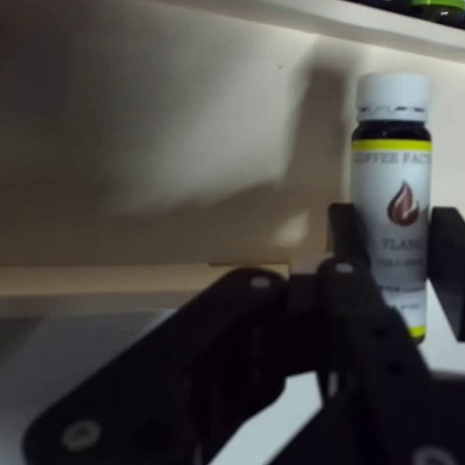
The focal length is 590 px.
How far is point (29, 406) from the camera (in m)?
0.17
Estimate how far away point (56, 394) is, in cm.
17.1
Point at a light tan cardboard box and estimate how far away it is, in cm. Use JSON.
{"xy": [245, 0], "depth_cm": 16.8}
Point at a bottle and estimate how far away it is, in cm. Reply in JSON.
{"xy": [391, 186], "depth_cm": 16.1}
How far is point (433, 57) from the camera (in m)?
0.22
